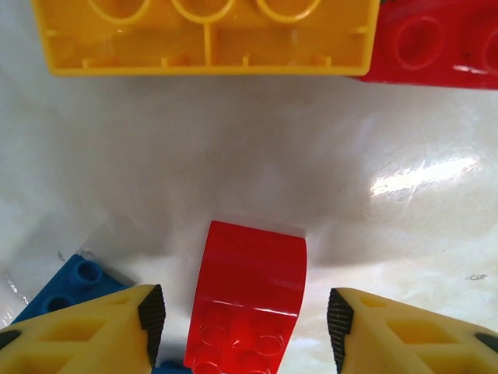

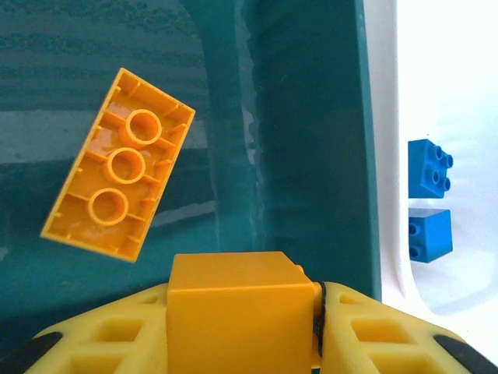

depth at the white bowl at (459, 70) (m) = 0.253
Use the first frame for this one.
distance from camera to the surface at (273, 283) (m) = 0.089
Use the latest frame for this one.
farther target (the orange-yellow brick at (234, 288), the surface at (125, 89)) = surface at (125, 89)
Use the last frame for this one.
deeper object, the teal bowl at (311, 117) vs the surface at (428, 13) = surface at (428, 13)
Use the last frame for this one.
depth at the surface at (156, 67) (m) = 0.141
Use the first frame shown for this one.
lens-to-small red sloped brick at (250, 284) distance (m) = 0.089
